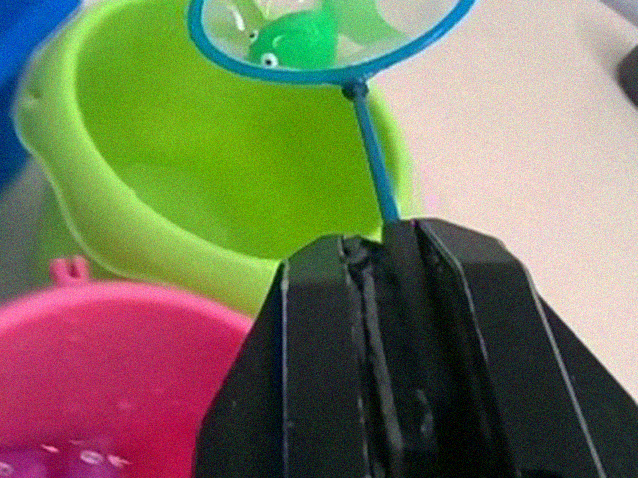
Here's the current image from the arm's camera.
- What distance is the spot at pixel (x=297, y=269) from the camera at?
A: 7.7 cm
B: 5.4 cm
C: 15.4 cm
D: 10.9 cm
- A: 7.7 cm
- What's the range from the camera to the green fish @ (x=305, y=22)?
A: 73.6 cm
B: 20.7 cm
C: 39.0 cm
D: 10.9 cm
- B: 20.7 cm
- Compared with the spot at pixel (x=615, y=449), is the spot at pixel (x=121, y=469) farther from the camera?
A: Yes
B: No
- A: Yes
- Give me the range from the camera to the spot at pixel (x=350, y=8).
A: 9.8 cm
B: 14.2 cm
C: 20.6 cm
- C: 20.6 cm
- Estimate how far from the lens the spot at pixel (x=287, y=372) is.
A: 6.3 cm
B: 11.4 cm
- A: 6.3 cm
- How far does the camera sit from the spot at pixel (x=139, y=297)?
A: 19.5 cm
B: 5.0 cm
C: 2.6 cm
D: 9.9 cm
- A: 19.5 cm
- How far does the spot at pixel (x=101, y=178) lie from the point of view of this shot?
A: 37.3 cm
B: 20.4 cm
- B: 20.4 cm
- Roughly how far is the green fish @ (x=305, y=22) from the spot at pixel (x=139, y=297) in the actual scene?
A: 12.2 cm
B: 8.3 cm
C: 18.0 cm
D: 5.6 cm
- B: 8.3 cm
